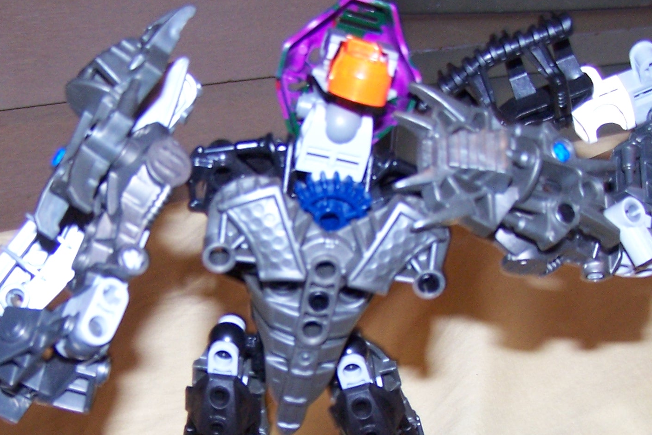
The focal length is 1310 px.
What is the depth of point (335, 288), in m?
0.327
